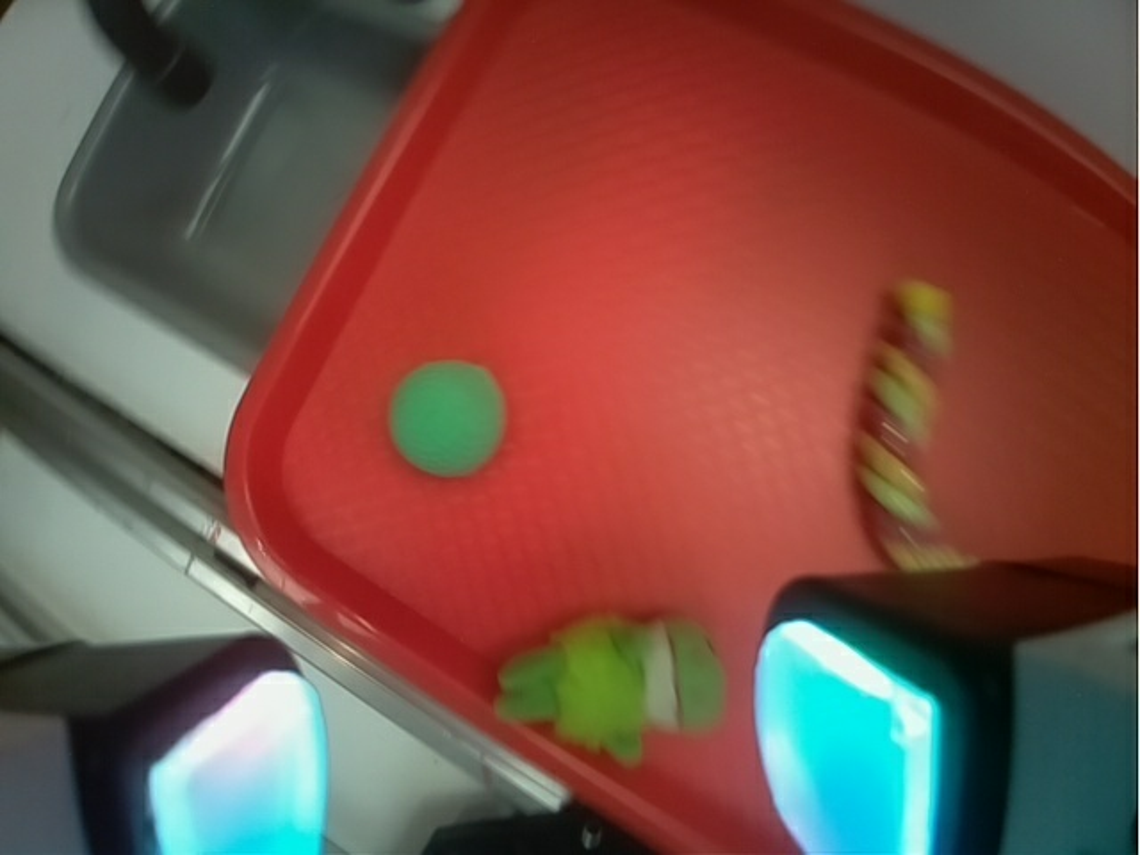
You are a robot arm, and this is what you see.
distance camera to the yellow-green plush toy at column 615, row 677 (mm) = 186
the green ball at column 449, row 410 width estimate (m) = 0.04
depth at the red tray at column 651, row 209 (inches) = 9
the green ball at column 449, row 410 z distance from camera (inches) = 8
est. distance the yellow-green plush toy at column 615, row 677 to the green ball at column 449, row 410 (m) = 0.10
